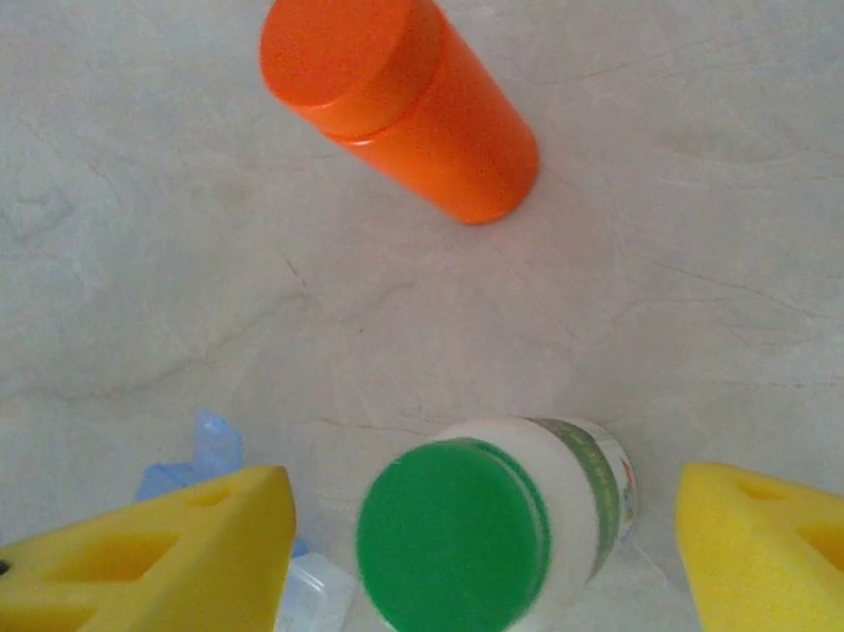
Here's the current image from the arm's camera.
Input: If objects in the photo were listed from top to bottom, which of the orange cylindrical bottle at pixel (362, 54) or the green cap at pixel (452, 527) would come later?
Output: The green cap
Input: Cutting away the image from the top down, is the white bottle at pixel (485, 530) gone before the orange cylindrical bottle at pixel (362, 54)?
Output: No
